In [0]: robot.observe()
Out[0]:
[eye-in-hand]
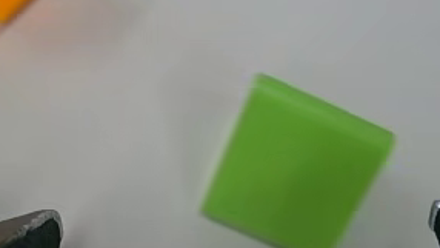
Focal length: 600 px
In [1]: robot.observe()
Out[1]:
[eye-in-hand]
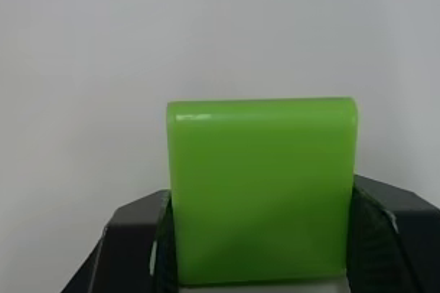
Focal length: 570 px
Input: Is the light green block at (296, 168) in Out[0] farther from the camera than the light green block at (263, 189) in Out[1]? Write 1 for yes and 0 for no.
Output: 1
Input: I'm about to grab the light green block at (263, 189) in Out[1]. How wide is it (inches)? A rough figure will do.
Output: 1 in.
